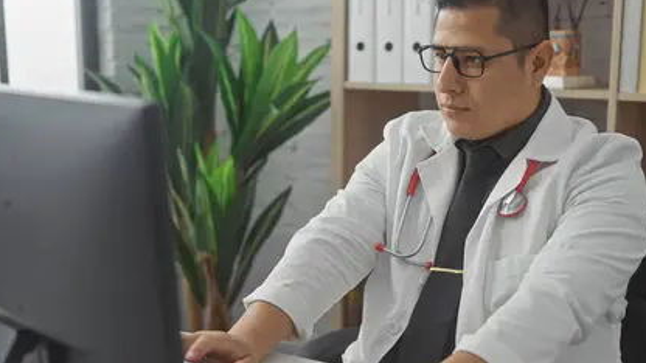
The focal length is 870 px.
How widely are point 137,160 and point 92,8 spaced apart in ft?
8.71

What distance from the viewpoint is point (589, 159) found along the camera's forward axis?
1.48 meters

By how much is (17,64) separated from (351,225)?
1.87 metres

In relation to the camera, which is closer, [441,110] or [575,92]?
[441,110]

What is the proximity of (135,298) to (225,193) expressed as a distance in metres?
1.80

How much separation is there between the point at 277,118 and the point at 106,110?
1816mm

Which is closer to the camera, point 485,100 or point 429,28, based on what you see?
point 485,100

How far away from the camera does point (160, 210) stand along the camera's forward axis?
693mm

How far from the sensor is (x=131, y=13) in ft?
10.5

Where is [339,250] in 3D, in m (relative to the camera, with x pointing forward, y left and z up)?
(1.59, -0.03, -0.13)

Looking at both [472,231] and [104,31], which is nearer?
[472,231]

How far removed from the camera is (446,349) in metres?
1.49

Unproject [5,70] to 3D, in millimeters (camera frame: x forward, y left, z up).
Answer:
(2994, 1067, 373)

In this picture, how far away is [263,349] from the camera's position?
1297 mm

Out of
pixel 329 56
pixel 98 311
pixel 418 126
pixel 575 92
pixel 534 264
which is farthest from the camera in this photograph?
pixel 329 56

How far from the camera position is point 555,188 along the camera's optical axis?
1.45 meters

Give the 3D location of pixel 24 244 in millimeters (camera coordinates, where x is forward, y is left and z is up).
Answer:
(819, 277, -59)

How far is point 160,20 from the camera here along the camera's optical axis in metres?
3.22

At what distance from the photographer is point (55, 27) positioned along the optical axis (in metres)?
3.14

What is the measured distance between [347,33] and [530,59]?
3.51ft

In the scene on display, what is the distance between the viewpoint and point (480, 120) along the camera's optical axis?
1.52m

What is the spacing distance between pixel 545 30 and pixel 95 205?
1070mm

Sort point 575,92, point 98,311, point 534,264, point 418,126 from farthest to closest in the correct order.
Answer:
1. point 575,92
2. point 418,126
3. point 534,264
4. point 98,311
